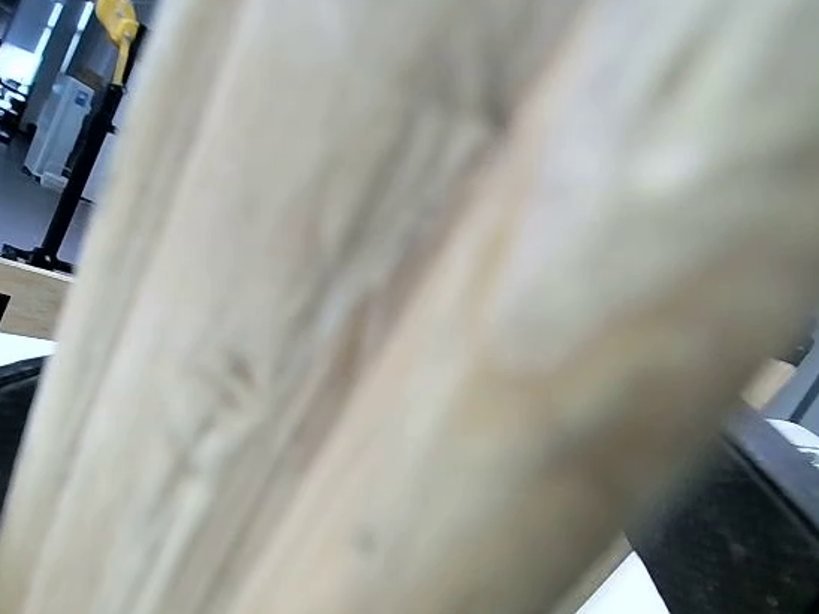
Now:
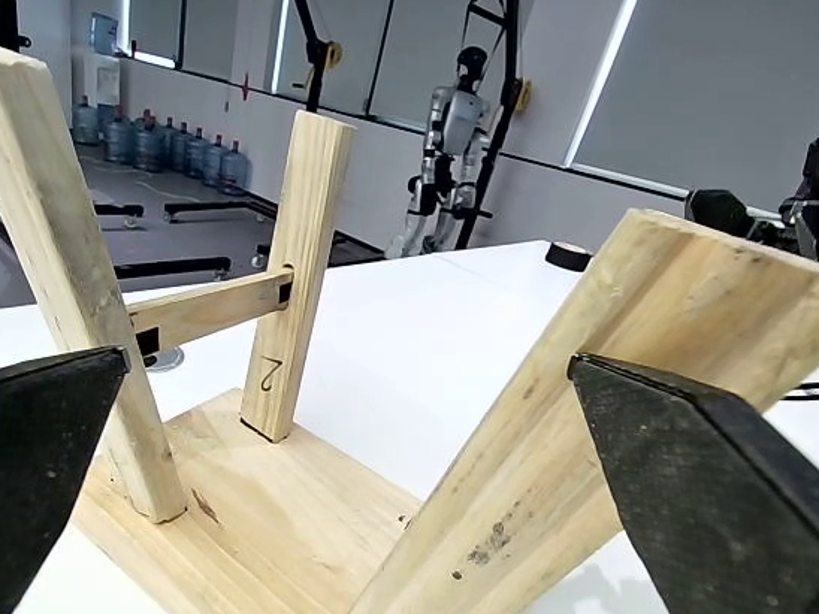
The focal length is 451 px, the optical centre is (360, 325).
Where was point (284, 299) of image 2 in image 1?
moved
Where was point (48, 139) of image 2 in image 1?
moved
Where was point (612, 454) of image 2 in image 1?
on the gripper
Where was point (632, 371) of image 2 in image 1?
on the gripper
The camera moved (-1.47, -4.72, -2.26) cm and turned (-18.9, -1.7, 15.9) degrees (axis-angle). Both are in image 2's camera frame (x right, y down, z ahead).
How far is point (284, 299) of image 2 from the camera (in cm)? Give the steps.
Same point in image 1: it moved, so can't triangulate
Estimated depth: about 27.5 cm
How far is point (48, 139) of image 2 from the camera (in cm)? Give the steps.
Same point in image 1: it moved, so can't triangulate
Estimated depth: about 14.1 cm
